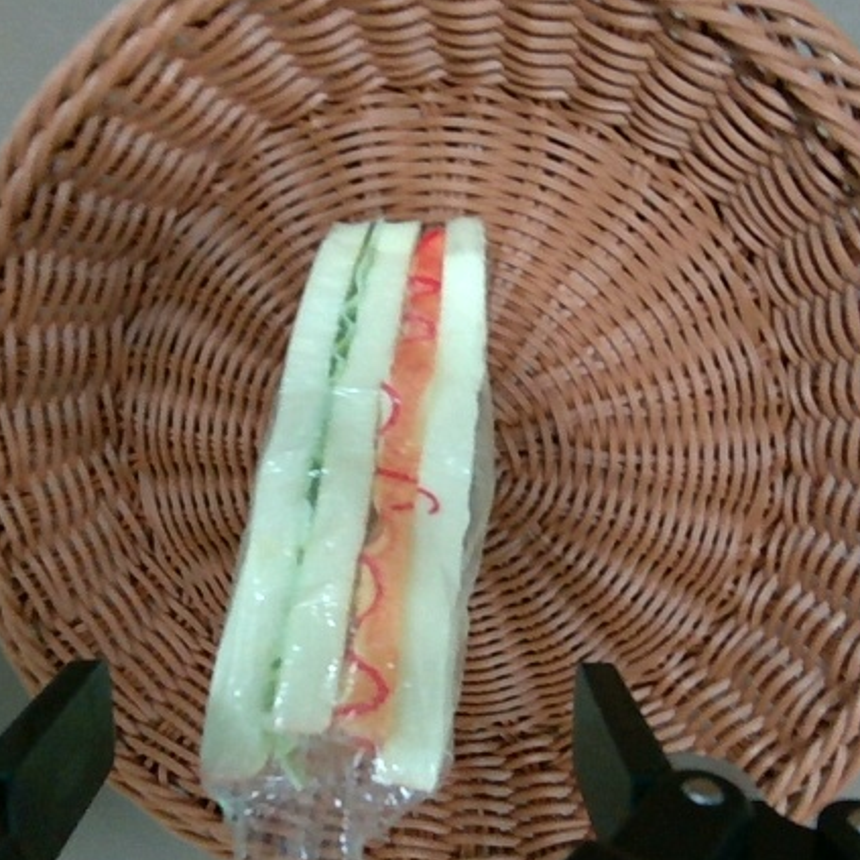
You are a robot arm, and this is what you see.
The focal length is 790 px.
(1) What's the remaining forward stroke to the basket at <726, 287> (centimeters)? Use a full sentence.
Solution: In the gripper's forward direction, the gap from the tips to the basket at <726, 287> measures 8.5 centimeters.
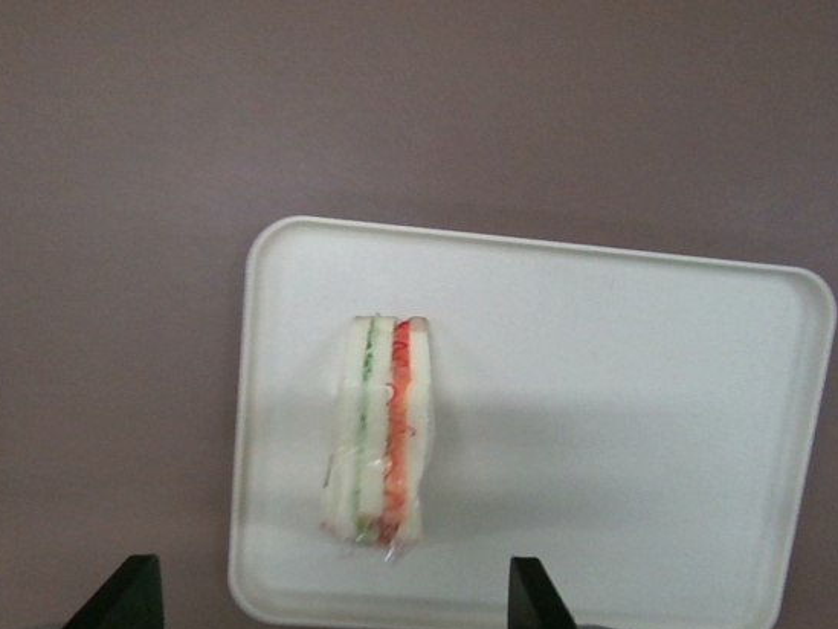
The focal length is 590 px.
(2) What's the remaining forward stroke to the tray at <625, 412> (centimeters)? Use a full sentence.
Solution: In the gripper's forward direction, the gap from the tips to the tray at <625, 412> measures 23.1 centimeters.
